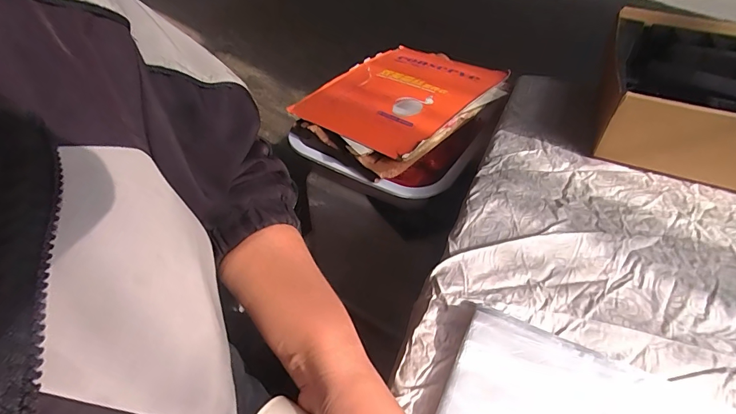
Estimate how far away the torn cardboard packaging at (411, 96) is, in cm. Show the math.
Opposite edges: (286, 109), (508, 71)
Real size ≈ 38.4 cm
Size in the image = √((508 - 286)² + (109 - 71)²) = 225 px
Focal length ≈ 410 px
Distance from the camera = focal length × real size / size in the image = 410 × 38.4 / 225 = 70.0 cm
